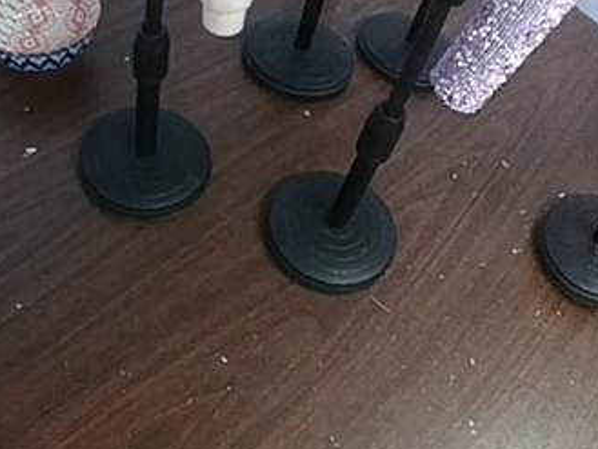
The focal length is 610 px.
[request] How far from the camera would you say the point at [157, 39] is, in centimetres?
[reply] 36.7 centimetres from the camera.
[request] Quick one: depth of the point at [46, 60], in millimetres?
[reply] It's 476 millimetres away.
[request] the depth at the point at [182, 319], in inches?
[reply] It's roughly 16.9 inches from the lens.
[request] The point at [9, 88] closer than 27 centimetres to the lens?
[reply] Nope.
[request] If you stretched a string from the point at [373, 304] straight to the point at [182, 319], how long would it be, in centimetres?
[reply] About 14.7 centimetres, straight-line.
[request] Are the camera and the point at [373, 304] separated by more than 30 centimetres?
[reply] Yep.
